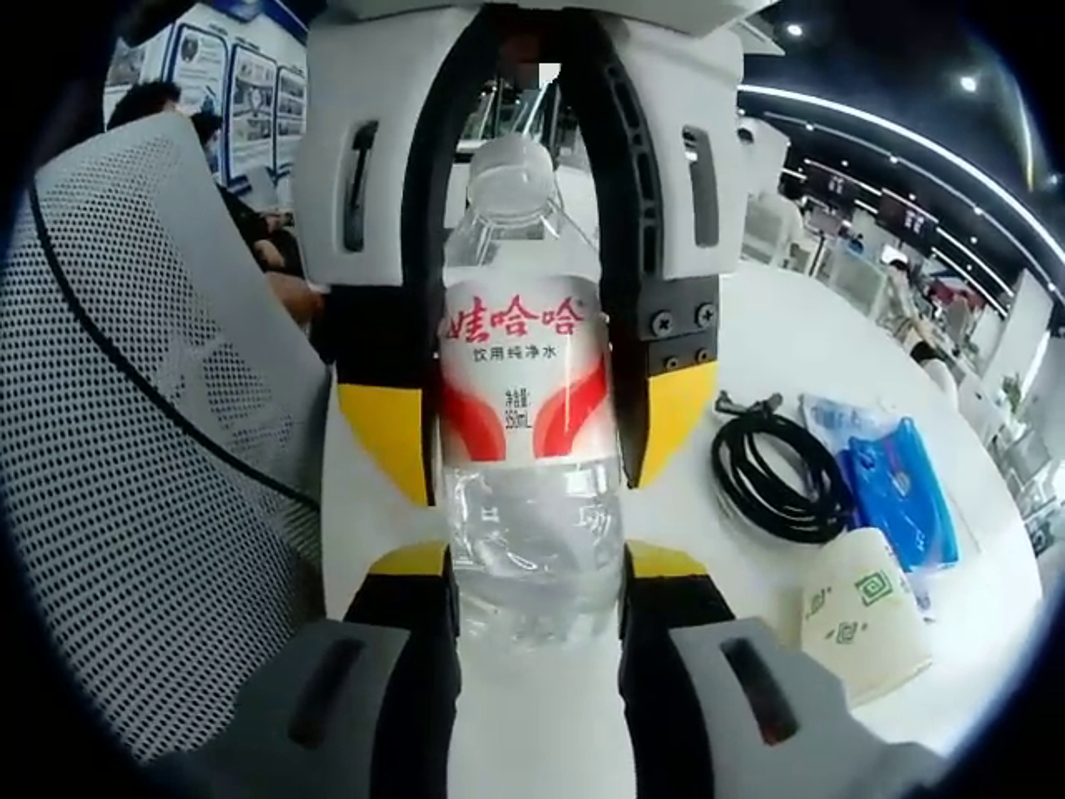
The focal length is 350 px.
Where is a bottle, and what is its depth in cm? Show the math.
Pixel: (526, 420)
Edges: (443, 400), (608, 382)
Size in the image = √((608 − 443)² + (400 − 382)²) = 166 px
True size ≈ 4.2 cm
Distance = focal length × true size ÷ size in the image = 350 × 4.2 ÷ 166 = 8.9 cm
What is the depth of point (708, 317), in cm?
7.7
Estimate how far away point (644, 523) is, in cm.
16.1
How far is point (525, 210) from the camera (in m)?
0.090
